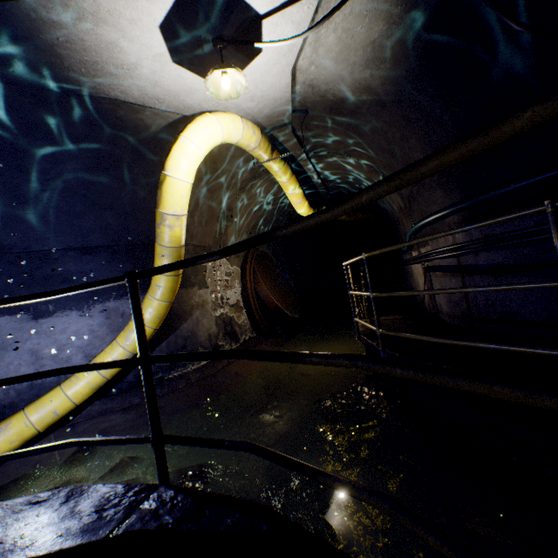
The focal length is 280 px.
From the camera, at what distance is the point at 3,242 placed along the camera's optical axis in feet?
13.7

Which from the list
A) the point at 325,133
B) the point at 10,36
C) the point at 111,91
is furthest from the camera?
the point at 325,133

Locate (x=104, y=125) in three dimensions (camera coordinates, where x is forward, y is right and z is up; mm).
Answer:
(3945, -2472, 2164)

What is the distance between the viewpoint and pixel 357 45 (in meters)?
3.27

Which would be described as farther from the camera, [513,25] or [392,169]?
[392,169]

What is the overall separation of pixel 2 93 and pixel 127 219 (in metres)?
2.06

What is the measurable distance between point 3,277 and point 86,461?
2.96m

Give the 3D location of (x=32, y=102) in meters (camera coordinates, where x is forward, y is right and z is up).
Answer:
(3.44, -3.03, 2.18)

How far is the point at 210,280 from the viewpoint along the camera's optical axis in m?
6.55

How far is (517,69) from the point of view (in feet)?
8.64

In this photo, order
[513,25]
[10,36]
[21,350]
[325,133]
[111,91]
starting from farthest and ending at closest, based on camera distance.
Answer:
[325,133] > [21,350] > [111,91] > [10,36] > [513,25]

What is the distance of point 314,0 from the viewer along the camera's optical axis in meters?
2.77

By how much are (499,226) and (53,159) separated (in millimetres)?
5931

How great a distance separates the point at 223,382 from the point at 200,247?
2.94m

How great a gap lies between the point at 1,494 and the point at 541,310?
6.35 metres

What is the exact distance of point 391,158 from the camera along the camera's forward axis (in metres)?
4.58

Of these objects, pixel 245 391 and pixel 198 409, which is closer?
pixel 198 409

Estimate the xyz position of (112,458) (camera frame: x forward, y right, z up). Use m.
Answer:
(3.73, -2.22, -2.39)

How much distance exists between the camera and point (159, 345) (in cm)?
518

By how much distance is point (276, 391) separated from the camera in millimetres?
5453

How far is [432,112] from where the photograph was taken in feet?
11.2

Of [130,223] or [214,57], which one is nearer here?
[214,57]

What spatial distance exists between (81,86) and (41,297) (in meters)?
2.94
